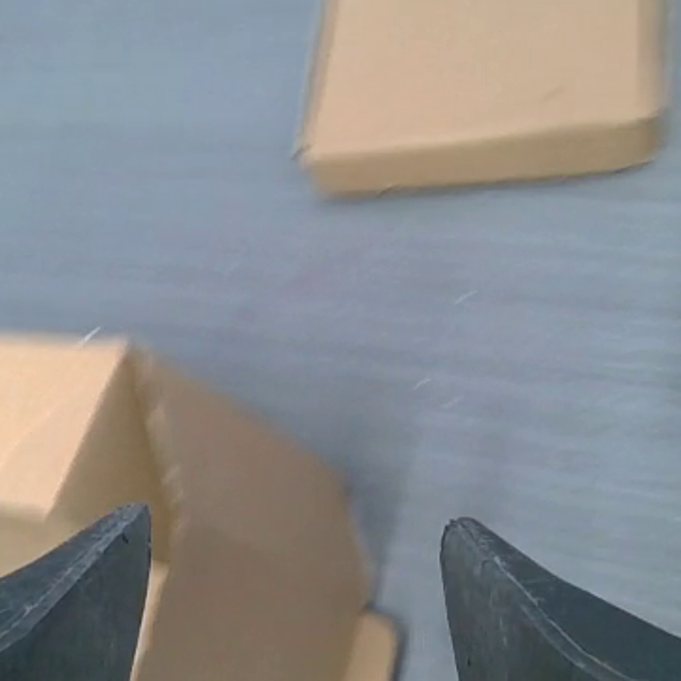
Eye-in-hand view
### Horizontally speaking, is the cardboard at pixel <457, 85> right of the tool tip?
yes

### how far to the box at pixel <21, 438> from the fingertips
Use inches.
approx 4.8 inches

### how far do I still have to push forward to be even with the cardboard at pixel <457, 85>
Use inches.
Roughly 13.3 inches ahead of the tips.

